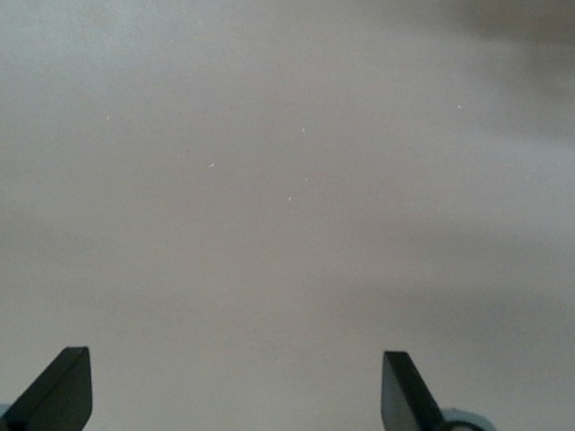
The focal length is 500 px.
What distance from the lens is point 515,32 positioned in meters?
0.522

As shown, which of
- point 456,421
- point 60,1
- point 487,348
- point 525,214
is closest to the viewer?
point 456,421

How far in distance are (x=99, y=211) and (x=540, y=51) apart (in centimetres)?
52.5

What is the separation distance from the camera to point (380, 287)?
594mm

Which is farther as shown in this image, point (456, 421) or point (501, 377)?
point (501, 377)

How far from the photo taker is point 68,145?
0.562 m

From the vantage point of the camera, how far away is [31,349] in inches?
24.58

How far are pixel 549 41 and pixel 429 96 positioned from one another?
138mm

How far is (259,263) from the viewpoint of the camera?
590 millimetres

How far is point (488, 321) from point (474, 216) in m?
0.130

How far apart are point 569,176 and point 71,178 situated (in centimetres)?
56.8

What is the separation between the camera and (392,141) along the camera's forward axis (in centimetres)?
55.3

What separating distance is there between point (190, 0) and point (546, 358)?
58.4 cm

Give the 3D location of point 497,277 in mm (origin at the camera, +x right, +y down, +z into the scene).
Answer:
(243, 72, 587)

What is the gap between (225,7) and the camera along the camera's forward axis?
0.522 metres

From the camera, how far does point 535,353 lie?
60.8 cm

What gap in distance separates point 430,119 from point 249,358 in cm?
35.5

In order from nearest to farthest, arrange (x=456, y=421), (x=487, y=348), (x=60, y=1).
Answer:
1. (x=456, y=421)
2. (x=60, y=1)
3. (x=487, y=348)

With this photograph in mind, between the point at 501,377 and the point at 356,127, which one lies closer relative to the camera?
the point at 356,127

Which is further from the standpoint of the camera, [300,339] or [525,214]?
[300,339]

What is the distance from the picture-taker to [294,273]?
23.31 inches

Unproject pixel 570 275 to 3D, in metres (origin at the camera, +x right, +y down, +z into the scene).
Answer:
(0.327, 0.068, 0.584)

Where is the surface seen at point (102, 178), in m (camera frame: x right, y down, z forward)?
(-0.216, -0.043, 0.570)
